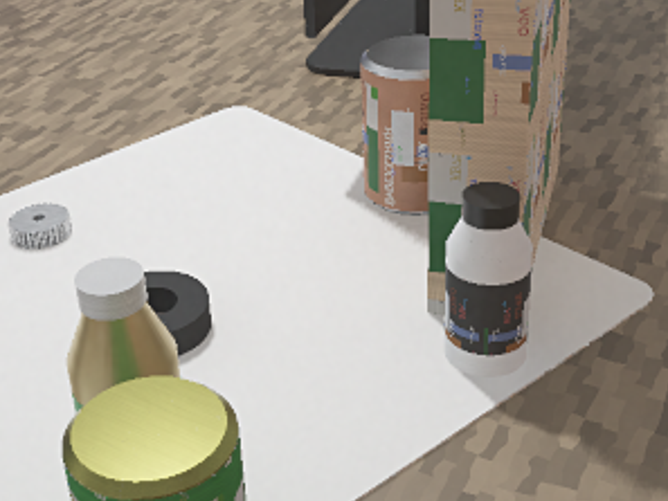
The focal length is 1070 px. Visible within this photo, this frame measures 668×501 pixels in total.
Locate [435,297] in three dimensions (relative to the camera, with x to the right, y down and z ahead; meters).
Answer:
(0.060, 0.028, 0.654)

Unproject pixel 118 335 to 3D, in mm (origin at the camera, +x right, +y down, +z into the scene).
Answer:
(-92, 37, 453)

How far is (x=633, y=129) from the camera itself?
874mm

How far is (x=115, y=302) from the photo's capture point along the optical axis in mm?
445

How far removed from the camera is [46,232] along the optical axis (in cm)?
73.8

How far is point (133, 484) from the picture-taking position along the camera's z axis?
1.213 feet

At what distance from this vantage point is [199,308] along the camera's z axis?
2.098ft

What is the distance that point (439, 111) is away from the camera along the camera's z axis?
58.9cm

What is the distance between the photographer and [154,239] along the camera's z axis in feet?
2.454

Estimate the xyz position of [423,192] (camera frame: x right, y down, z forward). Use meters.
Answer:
(0.062, -0.041, 0.750)

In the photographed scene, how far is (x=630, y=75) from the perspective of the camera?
96.6cm

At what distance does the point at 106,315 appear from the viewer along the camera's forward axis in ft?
1.468
